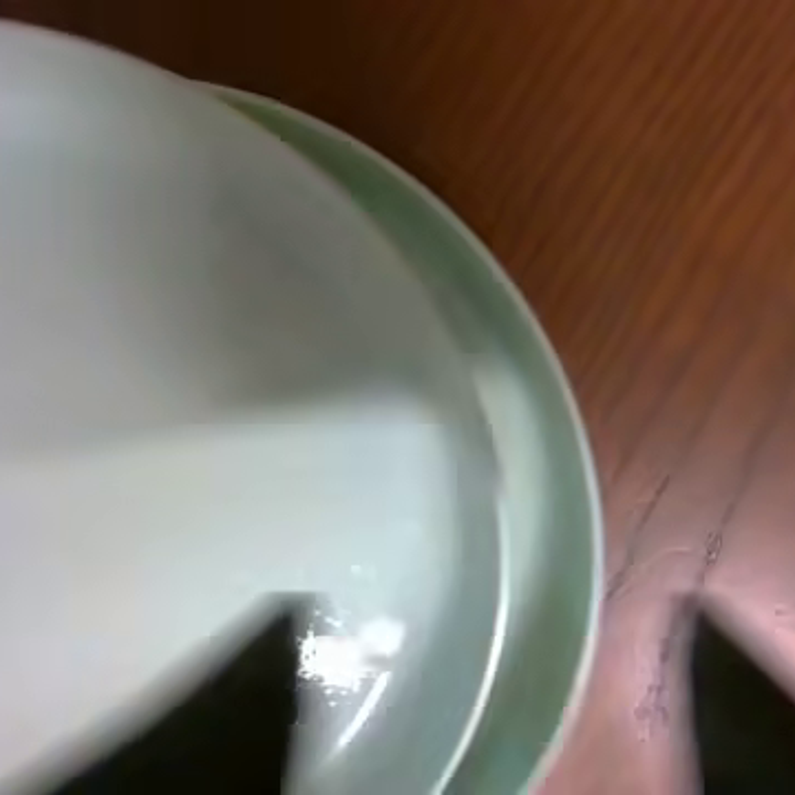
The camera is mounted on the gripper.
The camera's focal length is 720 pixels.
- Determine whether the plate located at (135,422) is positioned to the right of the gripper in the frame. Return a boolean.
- False
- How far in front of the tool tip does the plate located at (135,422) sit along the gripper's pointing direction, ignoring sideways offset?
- About 0.058 metres
